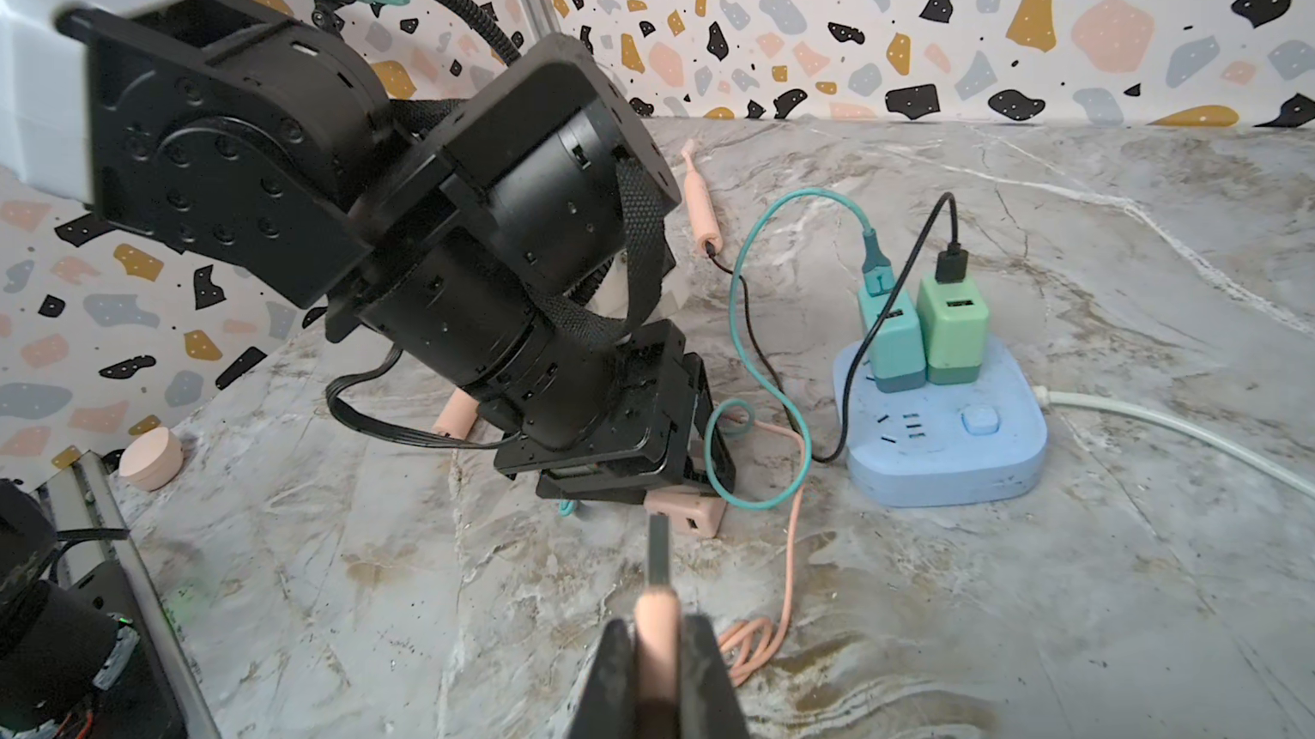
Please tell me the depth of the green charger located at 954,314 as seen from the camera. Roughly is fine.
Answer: 29 centimetres, roughly.
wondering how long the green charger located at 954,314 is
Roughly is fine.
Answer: close to 7 centimetres
